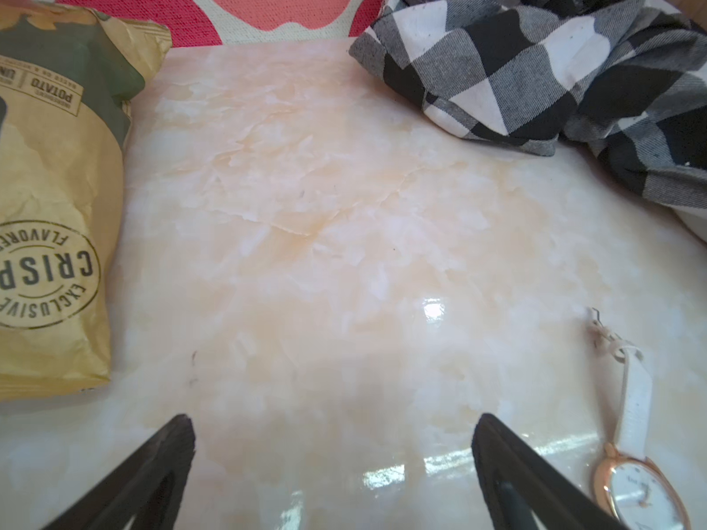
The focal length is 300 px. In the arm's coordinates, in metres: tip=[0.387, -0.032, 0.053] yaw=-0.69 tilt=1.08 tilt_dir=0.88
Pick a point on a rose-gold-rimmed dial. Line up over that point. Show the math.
Rose-gold-rimmed dial: pixel (642, 496)
Going straight down, the gripper lands at: (337, 442)
Gap right in the picture: about 0.124 m
Gap up in the picture: about -0.018 m
Picture right, in the arm's axes = (cos(yaw), sin(yaw)) = (cos(-0.69), sin(-0.69)) = (0.771, -0.637)
Picture up, in the arm's axes = (-sin(yaw), cos(yaw)) = (0.637, 0.771)
Move = gap right * picture right + gap up * picture up = 0.124 * (0.771, -0.637) + (-0.018) * (0.637, 0.771) = (0.084, -0.093) m
New position = tip + move = (0.387, -0.032) + (0.084, -0.093) = (0.471, -0.125) m
Length of the move = sqrt(0.084^2 + (-0.093)^2) = 0.125 m
Lined up before moving (within 0.02 m)? 0.125 >= 0.02, so no
